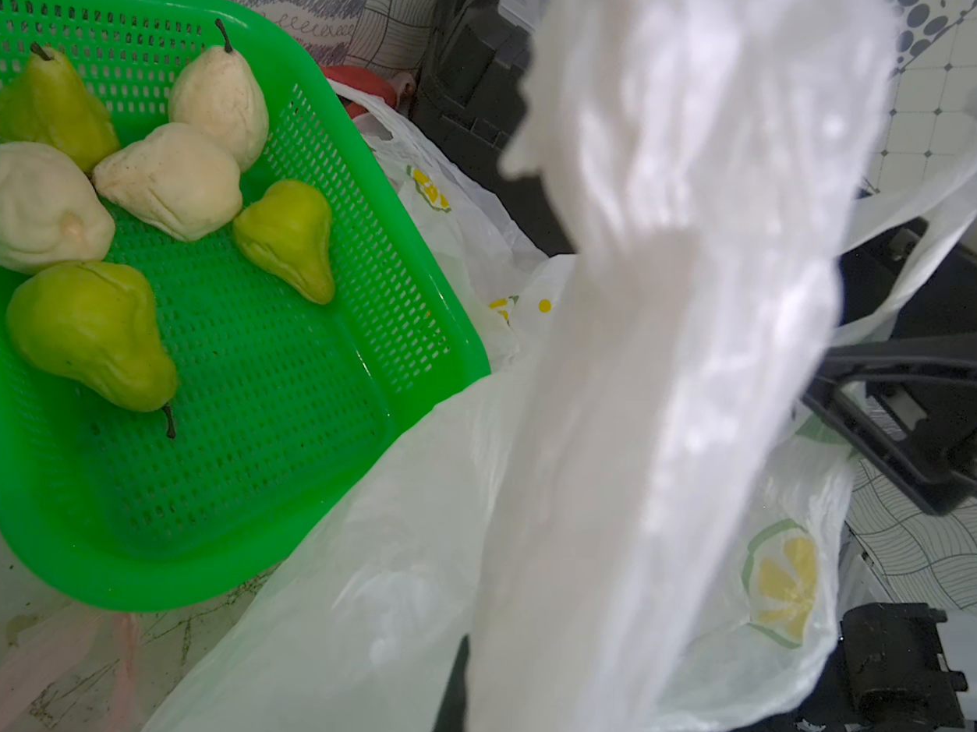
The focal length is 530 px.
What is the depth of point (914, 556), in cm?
69.7
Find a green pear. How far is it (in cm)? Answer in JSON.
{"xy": [279, 228], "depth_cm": 37.5}
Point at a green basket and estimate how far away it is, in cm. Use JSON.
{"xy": [144, 520], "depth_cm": 30.2}
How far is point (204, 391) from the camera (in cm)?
35.1
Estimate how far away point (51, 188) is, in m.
0.288
